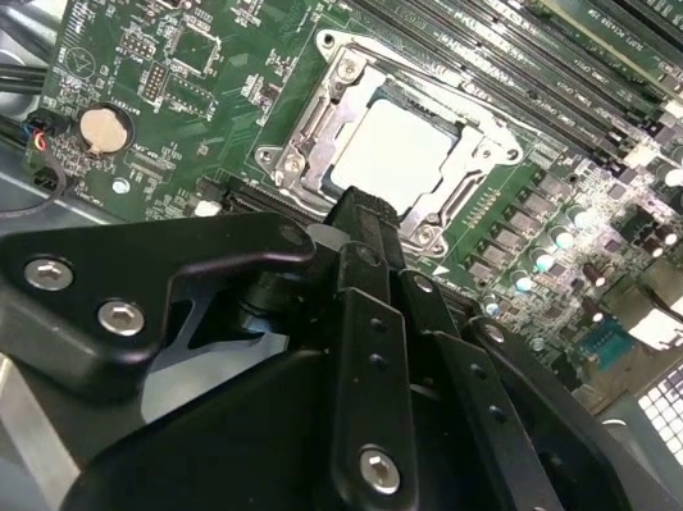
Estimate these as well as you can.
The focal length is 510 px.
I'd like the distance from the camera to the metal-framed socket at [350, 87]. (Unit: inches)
8.2 inches
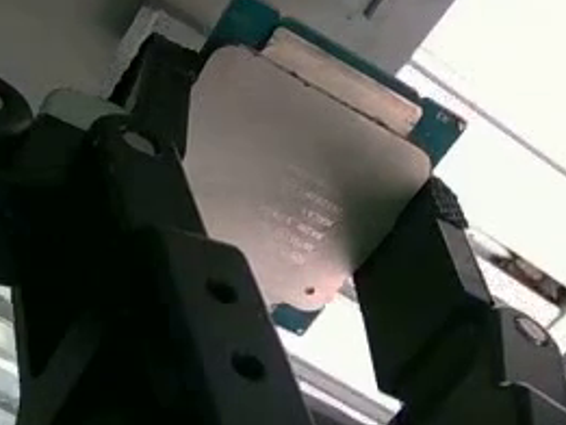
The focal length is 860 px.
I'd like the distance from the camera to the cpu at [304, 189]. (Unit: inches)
5.8 inches
